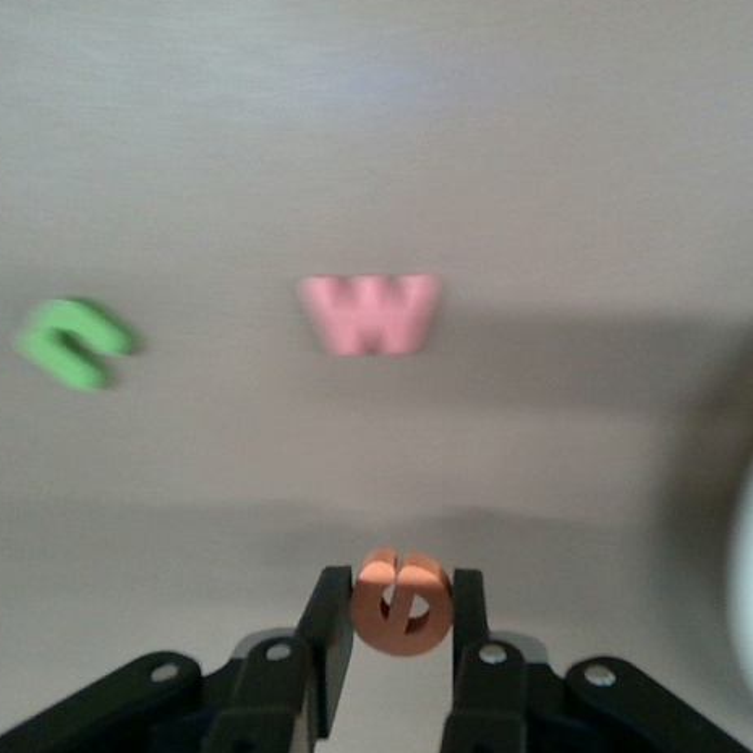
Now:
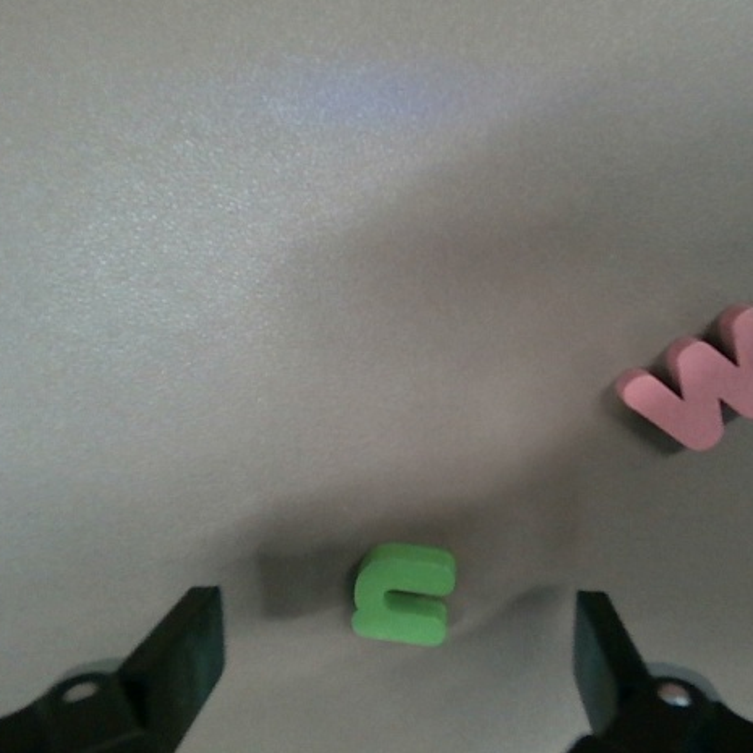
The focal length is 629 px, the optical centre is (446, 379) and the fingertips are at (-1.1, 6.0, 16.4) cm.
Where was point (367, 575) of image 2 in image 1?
[39, 311]
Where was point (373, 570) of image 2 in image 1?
[44, 308]
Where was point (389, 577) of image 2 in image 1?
[56, 318]
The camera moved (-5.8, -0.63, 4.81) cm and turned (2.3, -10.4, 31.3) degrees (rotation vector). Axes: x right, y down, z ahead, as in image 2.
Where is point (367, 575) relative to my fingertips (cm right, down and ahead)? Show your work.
In image 1: (39, 311)
Lens distortion: small
Without the rotation = (39, 311) rotated by (-2.3, 10.4, -31.3) degrees = (207, 513)
Shift in x = 207 - 367 = -160 px
Pixels from centre = 207 - 446 = -239 px
Depth = (focal length * move right - pixels from centre * move ahead) / shift = (629 * (-5.8) - (-239) * 4.81) / (-160) = (-3648.2 - (-1149.59)) / (-160) = -2498.61 / (-160) = 15.6 cm
Right of the camera = (x - centre x) * depth / focal length = (367 - 446) * 15.6 / 629 = -2.0 cm
Down from the camera = (y - centre y) * depth / focal length = (575 - 379) * 15.6 / 629 = 4.9 cm
Offset = (right, down, depth) - fingertips = (-2.0, 4.9, 15.6) - (-1.1, 6.0, 16.4) = (-0.9, -1.1, -0.8) cm
Would the fingertips close on that exact spot? maybe
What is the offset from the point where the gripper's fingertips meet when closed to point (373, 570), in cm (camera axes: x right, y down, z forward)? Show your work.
In image 1: (44, 308)
Lens distortion: small
Without the rotation = (44, 308) rotated by (-2.3, 10.4, -31.3) degrees = (210, 509)
Shift in x = 210 - 373 = -163 px
Pixels from centre = 210 - 446 = -236 px
Depth = (focal length * move right - pixels from centre * move ahead) / shift = (629 * (-5.8) - (-236) * 4.81) / (-163) = (-3648.2 - (-1135.16)) / (-163) = -2513.04 / (-163) = 15.4 cm
Right of the camera = (x - centre x) * depth / focal length = (373 - 446) * 15.4 / 629 = -1.8 cm
Down from the camera = (y - centre y) * depth / focal length = (570 - 379) * 15.4 / 629 = 4.7 cm
Offset = (right, down, depth) - fingertips = (-1.8, 4.7, 15.4) - (-1.1, 6.0, 16.4) = (-0.7, -1.3, -1.0) cm
Would the fingertips close on that exact spot? maybe
